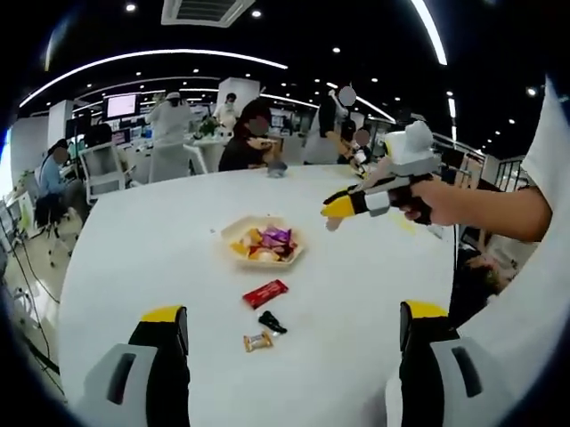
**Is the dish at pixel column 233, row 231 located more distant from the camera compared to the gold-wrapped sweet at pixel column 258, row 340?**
Yes

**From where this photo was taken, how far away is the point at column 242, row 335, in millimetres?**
Approx. 249 mm

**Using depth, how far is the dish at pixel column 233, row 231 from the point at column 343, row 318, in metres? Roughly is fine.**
Approx. 0.34 m

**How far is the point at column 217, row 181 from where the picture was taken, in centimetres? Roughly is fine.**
Approx. 87 cm

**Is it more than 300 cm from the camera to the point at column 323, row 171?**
No

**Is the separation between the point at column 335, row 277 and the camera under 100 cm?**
Yes

